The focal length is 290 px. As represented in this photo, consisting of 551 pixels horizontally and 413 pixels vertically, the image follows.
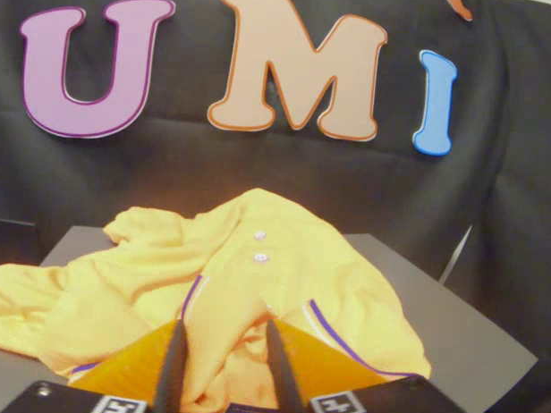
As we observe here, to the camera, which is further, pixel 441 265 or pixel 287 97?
pixel 441 265

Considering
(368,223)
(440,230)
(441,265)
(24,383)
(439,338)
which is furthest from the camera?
(441,265)

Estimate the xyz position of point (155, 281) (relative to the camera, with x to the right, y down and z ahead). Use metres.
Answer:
(-0.073, 0.054, 0.166)

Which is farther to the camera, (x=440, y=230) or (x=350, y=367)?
(x=440, y=230)

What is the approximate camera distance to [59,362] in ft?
0.301

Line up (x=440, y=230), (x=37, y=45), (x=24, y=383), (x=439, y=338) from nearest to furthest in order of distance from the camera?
(x=24, y=383) < (x=439, y=338) < (x=37, y=45) < (x=440, y=230)

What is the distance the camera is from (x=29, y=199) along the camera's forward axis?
41.7 centimetres

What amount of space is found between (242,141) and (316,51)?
8.79 inches

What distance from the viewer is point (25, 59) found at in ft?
1.034

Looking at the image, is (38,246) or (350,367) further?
(38,246)

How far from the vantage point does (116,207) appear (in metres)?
0.474

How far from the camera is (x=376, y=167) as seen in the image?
0.571 metres

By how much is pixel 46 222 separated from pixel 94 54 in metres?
0.373

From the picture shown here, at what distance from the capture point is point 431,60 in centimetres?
50.8

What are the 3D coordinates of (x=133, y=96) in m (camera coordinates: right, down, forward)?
(-0.220, -0.206, 0.398)

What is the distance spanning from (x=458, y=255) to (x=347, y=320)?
0.917m

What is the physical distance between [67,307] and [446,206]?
0.803 meters

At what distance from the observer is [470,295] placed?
32.25 inches

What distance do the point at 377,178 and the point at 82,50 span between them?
2.046 feet

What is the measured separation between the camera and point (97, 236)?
259 millimetres

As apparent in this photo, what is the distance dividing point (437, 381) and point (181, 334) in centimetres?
16.2

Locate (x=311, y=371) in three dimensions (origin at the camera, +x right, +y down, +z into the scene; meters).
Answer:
(0.016, 0.068, 0.090)

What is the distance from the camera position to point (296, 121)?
1.567ft
